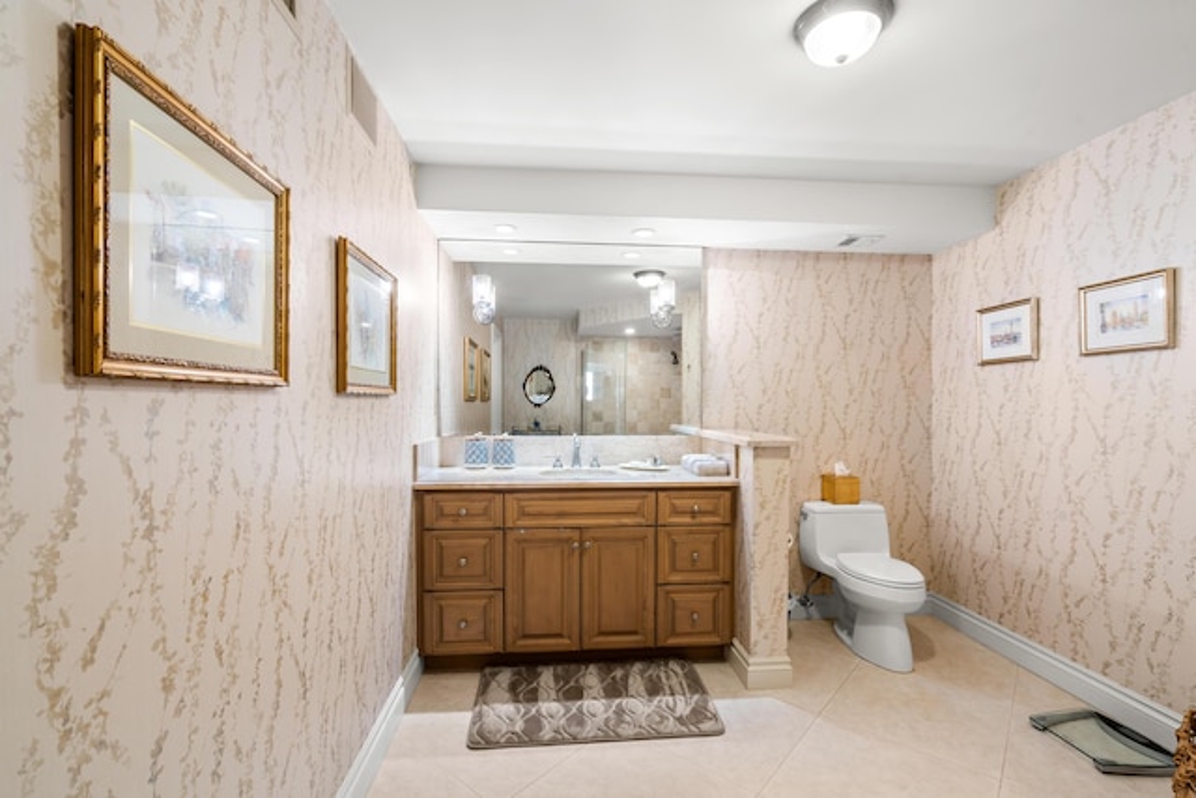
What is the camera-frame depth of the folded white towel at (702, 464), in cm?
260.2
